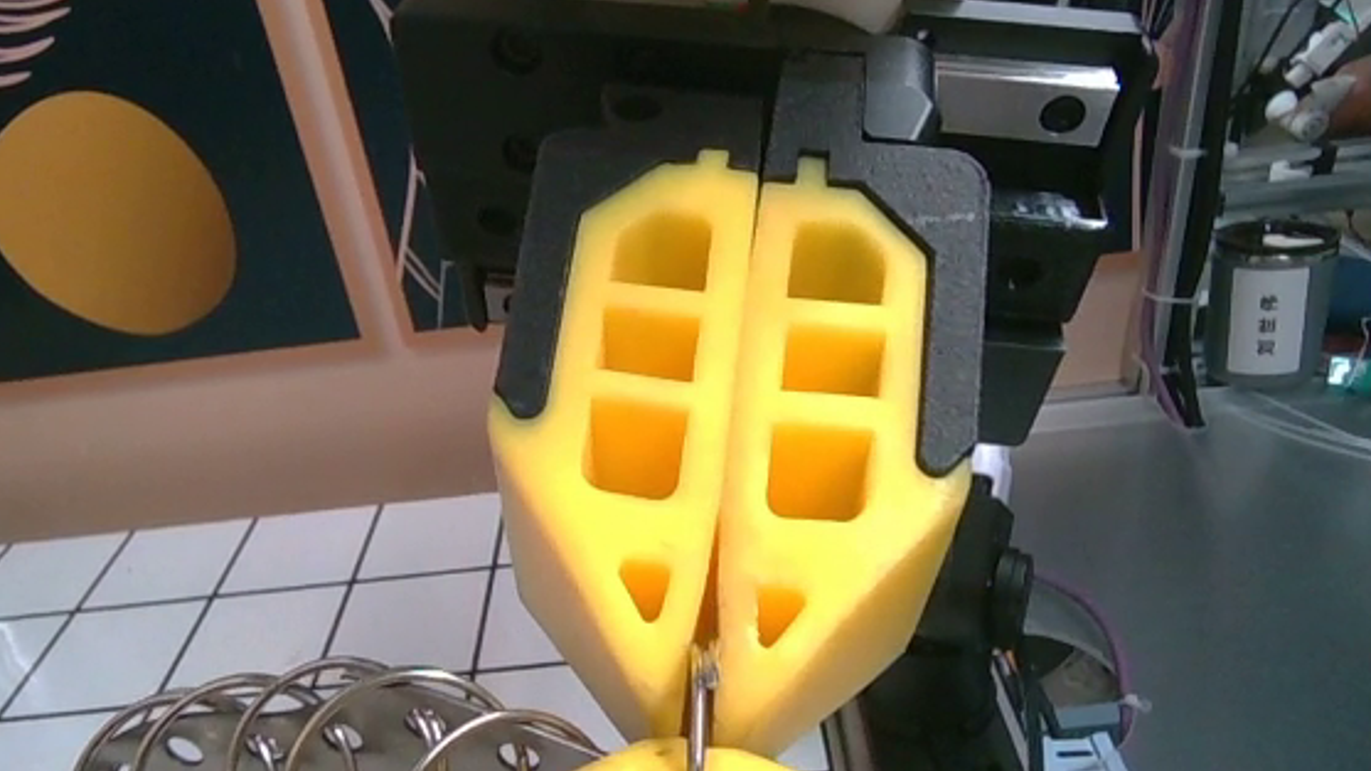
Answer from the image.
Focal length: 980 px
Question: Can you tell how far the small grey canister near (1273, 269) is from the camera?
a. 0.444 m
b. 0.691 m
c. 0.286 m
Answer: b

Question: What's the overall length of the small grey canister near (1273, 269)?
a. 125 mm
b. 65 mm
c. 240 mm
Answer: a

